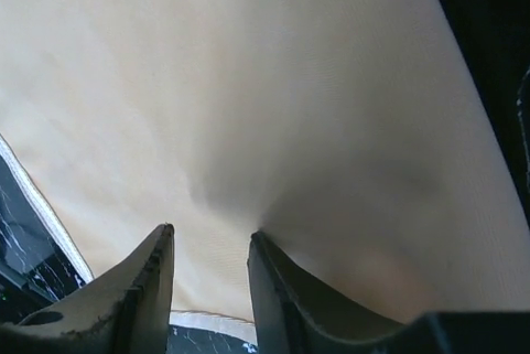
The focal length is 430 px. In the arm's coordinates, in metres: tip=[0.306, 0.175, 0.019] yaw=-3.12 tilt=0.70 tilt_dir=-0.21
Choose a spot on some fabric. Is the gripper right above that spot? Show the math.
Fabric: at (219, 74)
Going straight down, the gripper lands at: (224, 221)
Offset right in the picture ≈ -0.001 m
Offset up in the picture ≈ 0.057 m
Picture right, in the arm's axes = (cos(yaw), sin(yaw)) = (cos(-3.12), sin(-3.12)) = (-1.000, -0.022)
Picture up, in the arm's axes = (-sin(yaw), cos(yaw)) = (0.022, -1.000)
Move = offset right · picture right + offset up · picture up = -0.001 · (-1.000, -0.022) + 0.057 · (0.022, -1.000) = (0.002, -0.057) m
Target = tip + move = (0.306, 0.175) + (0.002, -0.057) = (0.308, 0.118) m
Distance to move = √(0.002² + (-0.057)²) = 0.057 m
Lined up (within 0.02 m)? 0.057 ≥ 0.02, so no
